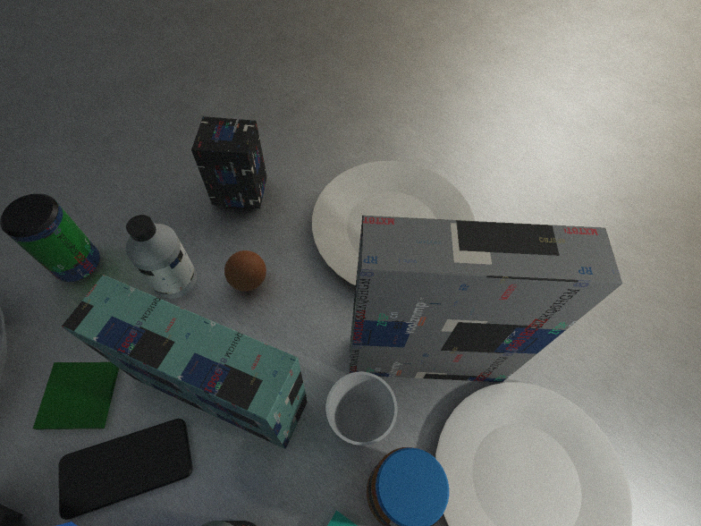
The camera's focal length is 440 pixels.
So how far away from us is the plate seen at (530, 465) in this picture, in cm? ~52.1 cm.
distance from the box seen at (231, 161) to the spot at pixel (577, 388), in cm? ~55.3 cm.
Depth reading at the cup seen at (361, 408), in cm? ~54.8 cm.
Between the spot at pixel (105, 487) and the spot at pixel (87, 326), which is at greater depth? The spot at pixel (105, 487).
depth from camera for the can seen at (50, 236)
I need it in cm. ~54.2 cm.
